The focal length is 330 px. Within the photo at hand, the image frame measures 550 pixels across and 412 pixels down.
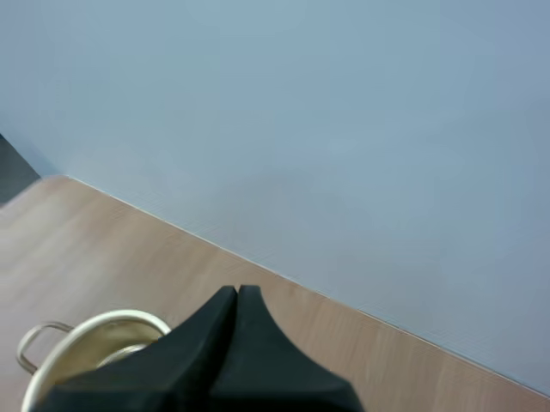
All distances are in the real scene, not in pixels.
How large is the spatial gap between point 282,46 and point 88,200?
0.56 m

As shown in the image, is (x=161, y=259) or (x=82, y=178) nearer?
(x=161, y=259)

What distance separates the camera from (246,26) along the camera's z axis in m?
0.23

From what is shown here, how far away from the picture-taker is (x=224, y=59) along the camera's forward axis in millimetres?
254

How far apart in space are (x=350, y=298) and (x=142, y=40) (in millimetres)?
379

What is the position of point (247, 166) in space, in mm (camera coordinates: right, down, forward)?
(-30, -44, 345)

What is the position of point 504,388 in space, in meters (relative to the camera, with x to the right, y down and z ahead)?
(0.267, 0.211, 0.389)

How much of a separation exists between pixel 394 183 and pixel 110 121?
1.144ft

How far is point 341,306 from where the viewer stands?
46.7 cm

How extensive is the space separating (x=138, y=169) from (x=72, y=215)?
8.98 inches

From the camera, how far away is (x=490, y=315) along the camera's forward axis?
0.33 meters

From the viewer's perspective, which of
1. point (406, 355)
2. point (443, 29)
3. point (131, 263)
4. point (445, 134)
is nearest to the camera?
point (443, 29)

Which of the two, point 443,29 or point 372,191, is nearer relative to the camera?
point 443,29

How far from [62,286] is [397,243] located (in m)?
0.50

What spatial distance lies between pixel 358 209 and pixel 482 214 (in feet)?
0.33

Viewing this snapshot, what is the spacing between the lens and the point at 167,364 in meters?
0.06

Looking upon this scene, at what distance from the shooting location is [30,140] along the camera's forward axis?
617mm

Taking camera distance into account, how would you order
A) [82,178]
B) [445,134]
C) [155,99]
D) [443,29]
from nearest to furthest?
[443,29] → [445,134] → [155,99] → [82,178]

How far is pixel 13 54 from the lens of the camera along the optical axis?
1.327 feet

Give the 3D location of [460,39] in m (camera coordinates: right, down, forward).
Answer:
(0.096, -0.090, 0.173)

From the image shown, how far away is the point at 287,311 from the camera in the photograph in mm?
468

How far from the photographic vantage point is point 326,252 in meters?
0.40
